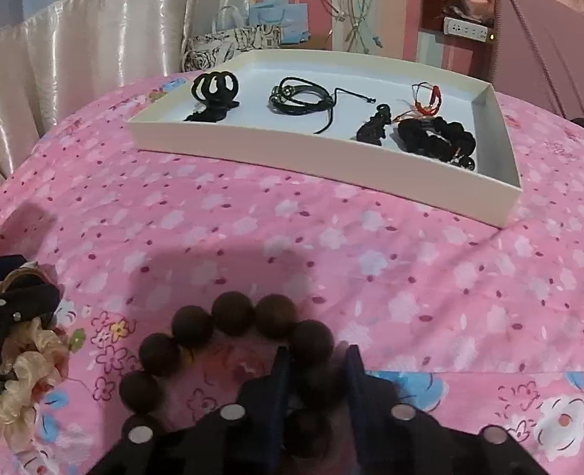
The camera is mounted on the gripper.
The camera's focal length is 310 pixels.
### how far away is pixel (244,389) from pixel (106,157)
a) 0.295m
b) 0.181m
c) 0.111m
a

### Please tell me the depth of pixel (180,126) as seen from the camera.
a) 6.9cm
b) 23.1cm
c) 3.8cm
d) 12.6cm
b

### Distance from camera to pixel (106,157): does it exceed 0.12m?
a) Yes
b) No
a

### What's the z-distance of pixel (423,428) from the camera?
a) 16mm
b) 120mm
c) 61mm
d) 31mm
c

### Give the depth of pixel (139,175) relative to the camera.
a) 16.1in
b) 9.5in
b

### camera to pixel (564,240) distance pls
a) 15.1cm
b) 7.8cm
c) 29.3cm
a

